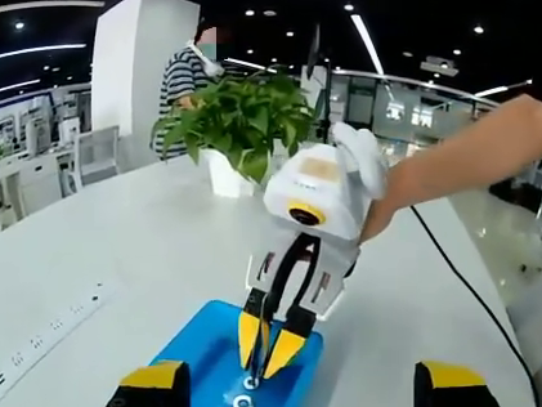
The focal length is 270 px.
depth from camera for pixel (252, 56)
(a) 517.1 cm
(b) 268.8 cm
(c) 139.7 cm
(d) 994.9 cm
(a)
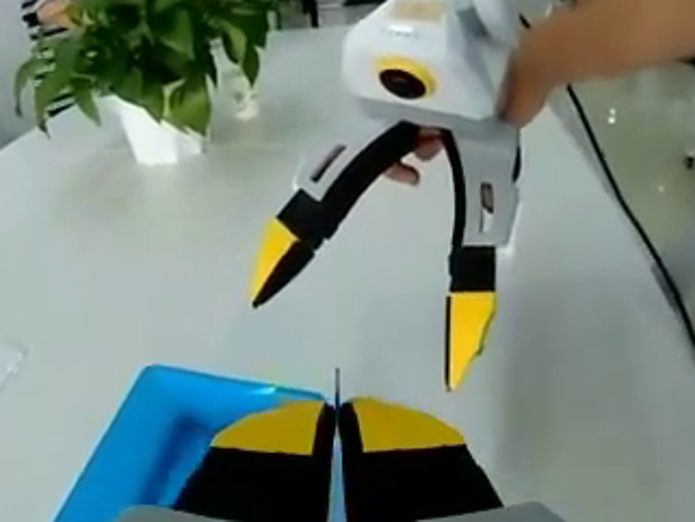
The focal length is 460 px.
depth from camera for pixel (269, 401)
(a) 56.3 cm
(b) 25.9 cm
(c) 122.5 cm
(b)
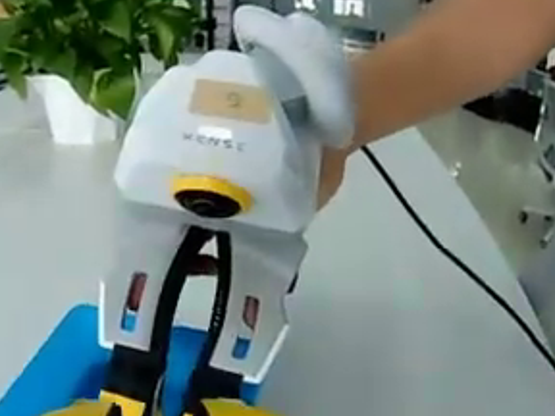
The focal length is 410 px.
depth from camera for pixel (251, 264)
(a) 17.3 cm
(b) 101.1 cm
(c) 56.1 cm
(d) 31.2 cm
(a)
